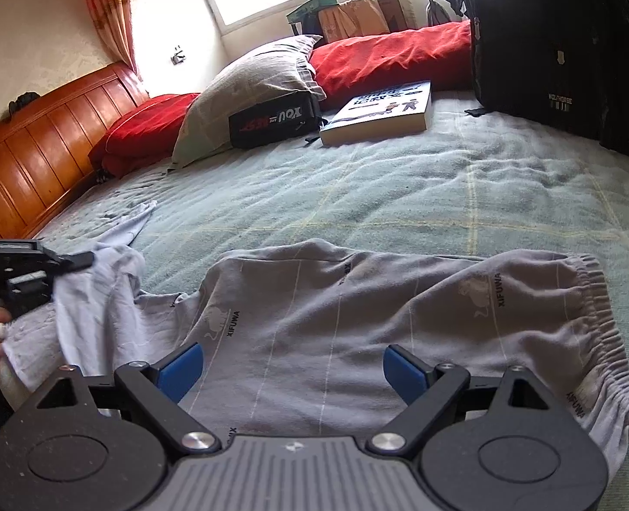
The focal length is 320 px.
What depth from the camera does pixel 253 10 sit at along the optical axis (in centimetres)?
203.8

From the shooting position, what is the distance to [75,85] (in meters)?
1.112

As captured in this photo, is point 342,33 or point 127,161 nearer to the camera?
point 127,161

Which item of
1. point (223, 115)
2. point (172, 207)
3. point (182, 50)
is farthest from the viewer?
point (182, 50)

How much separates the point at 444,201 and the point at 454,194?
0.056ft

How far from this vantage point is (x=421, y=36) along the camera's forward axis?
2.298ft

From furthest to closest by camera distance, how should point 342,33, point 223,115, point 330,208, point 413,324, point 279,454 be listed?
1. point 342,33
2. point 223,115
3. point 330,208
4. point 413,324
5. point 279,454

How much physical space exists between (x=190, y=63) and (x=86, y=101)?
1.033 meters

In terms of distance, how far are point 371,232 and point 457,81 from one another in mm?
558

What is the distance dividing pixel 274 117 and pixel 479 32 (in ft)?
1.471

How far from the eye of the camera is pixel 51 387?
6.1 cm

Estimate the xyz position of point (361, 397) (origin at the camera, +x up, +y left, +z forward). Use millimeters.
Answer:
(-75, -26, 159)

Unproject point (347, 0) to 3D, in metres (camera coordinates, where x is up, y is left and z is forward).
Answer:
(1.418, -0.207, 1.368)

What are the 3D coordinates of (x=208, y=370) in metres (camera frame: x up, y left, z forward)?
(-0.078, 0.072, 0.201)

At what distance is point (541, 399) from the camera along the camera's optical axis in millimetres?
64

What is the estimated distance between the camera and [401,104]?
1.699ft

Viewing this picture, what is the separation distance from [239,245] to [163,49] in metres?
2.187

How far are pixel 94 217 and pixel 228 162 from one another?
415 mm

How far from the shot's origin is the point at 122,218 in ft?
1.947

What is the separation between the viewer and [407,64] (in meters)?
0.624

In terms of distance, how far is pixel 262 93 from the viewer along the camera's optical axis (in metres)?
0.655

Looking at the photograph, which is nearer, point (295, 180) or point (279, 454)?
point (279, 454)

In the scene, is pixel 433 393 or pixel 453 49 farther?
pixel 453 49
